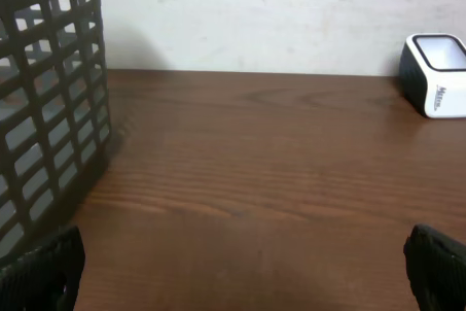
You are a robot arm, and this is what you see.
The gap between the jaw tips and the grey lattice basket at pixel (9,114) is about 20.3 cm.
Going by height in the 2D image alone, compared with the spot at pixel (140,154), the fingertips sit lower.
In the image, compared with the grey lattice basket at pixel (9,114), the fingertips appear lower.
